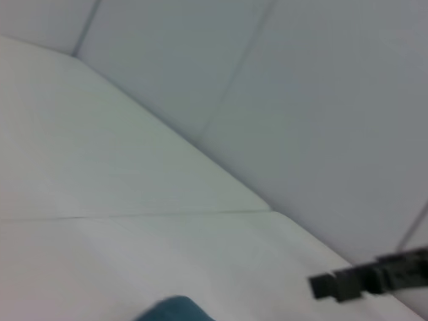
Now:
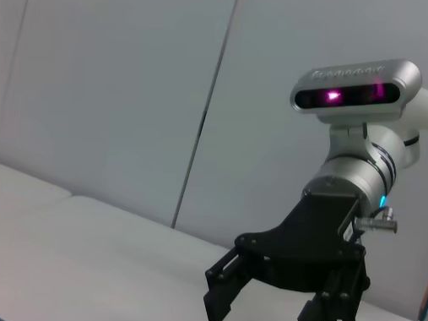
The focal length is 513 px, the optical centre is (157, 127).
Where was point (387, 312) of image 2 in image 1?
out of view
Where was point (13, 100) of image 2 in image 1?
[234, 96]
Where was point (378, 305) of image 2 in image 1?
out of view
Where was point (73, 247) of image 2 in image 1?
[275, 269]
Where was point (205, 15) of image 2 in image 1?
out of view
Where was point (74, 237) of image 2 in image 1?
[275, 258]
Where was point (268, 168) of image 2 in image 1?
out of view
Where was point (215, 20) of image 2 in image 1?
out of view
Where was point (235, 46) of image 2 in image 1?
out of view
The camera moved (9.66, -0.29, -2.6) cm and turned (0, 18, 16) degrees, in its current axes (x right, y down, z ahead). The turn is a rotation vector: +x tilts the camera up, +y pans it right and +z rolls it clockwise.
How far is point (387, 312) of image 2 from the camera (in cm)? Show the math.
Match in image 1: out of view, so can't triangulate
Estimated depth ≈ 77.0 cm
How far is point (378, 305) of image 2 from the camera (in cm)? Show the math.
Match in image 1: out of view, so can't triangulate
Estimated depth ≈ 80.1 cm
